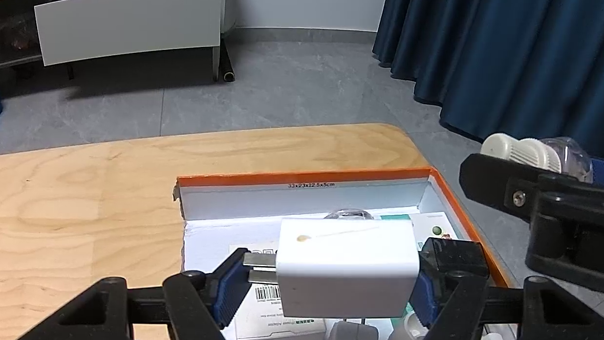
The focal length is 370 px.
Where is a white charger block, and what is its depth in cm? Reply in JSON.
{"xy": [346, 263], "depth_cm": 11.0}
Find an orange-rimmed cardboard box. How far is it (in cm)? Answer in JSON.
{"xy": [377, 193], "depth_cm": 29.0}
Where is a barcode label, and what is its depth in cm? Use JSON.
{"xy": [267, 294], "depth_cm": 20.0}
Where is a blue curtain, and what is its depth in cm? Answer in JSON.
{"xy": [572, 10], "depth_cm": 62.8}
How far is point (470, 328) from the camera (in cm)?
7.3
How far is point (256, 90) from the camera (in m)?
1.052
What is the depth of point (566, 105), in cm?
72.0
